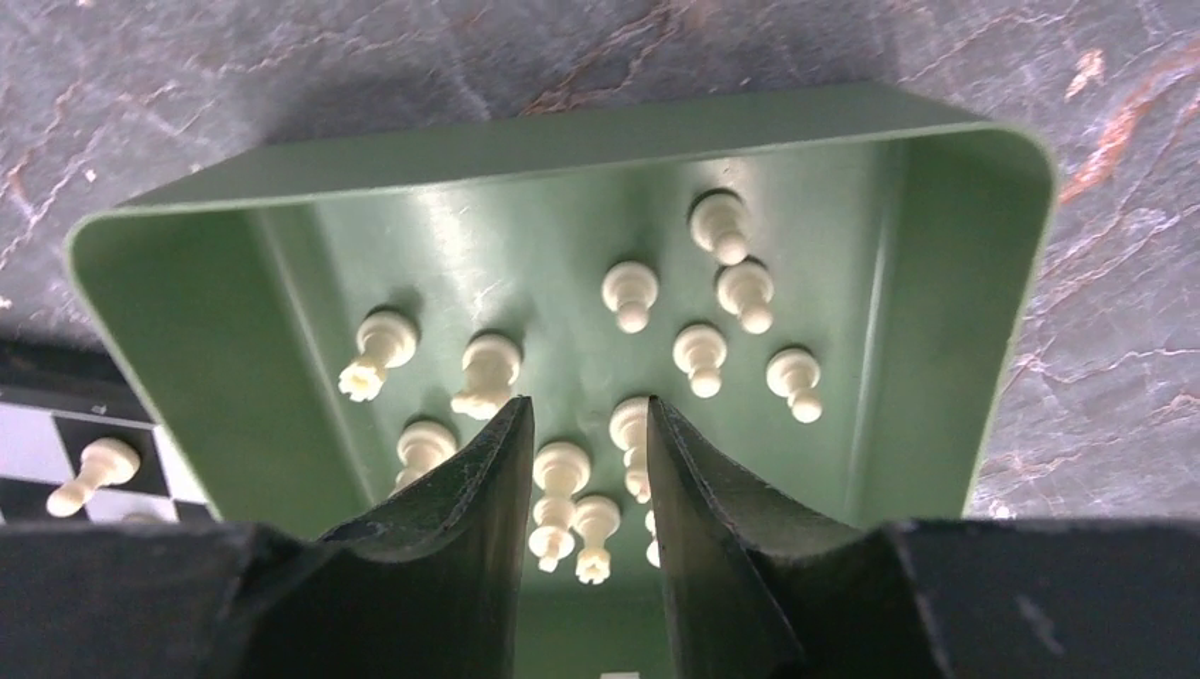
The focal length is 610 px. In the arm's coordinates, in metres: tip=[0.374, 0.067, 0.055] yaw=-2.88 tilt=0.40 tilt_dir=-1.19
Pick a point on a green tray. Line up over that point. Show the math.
Green tray: at (464, 225)
Where the gripper would land: (596, 334)
Error right in the picture ≈ -0.036 m
Error up in the picture ≈ 0.035 m
Picture right, in the arm's axes = (cos(yaw), sin(yaw)) = (cos(-2.88), sin(-2.88)) = (-0.966, -0.259)
Picture up, in the arm's axes = (-sin(yaw), cos(yaw)) = (0.259, -0.966)
Move = error right * picture right + error up * picture up = -0.036 * (-0.966, -0.259) + 0.035 * (0.259, -0.966) = (0.044, -0.024) m
Goal = tip + move = (0.374, 0.067) + (0.044, -0.024) = (0.418, 0.043) m
Distance to move = sqrt(0.044^2 + (-0.024)^2) = 0.050 m
Lined up already (within 0.02 m)? 0.050 >= 0.02, so no
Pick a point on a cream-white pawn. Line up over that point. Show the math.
Cream-white pawn: at (111, 460)
Where the gripper would land: (596, 334)
Error right in the picture ≈ -0.155 m
Error up in the picture ≈ -0.037 m
Picture right, in the arm's axes = (cos(yaw), sin(yaw)) = (cos(-2.88), sin(-2.88)) = (-0.966, -0.259)
Picture up, in the arm's axes = (-sin(yaw), cos(yaw)) = (0.259, -0.966)
Move = error right * picture right + error up * picture up = -0.155 * (-0.966, -0.259) + (-0.037) * (0.259, -0.966) = (0.140, 0.076) m
Goal = tip + move = (0.374, 0.067) + (0.140, 0.076) = (0.514, 0.143) m
Distance to move = sqrt(0.140^2 + 0.076^2) = 0.159 m
Lined up already (within 0.02 m)? 0.159 >= 0.02, so no
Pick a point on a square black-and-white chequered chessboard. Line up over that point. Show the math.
Square black-and-white chequered chessboard: at (43, 434)
Where the gripper would land: (596, 334)
Error right in the picture ≈ -0.179 m
Error up in the picture ≈ -0.031 m
Picture right, in the arm's axes = (cos(yaw), sin(yaw)) = (cos(-2.88), sin(-2.88)) = (-0.966, -0.259)
Picture up, in the arm's axes = (-sin(yaw), cos(yaw)) = (0.259, -0.966)
Move = error right * picture right + error up * picture up = -0.179 * (-0.966, -0.259) + (-0.031) * (0.259, -0.966) = (0.165, 0.076) m
Goal = tip + move = (0.374, 0.067) + (0.165, 0.076) = (0.539, 0.143) m
Distance to move = sqrt(0.165^2 + 0.076^2) = 0.182 m
Lined up already (within 0.02 m)? 0.182 >= 0.02, so no
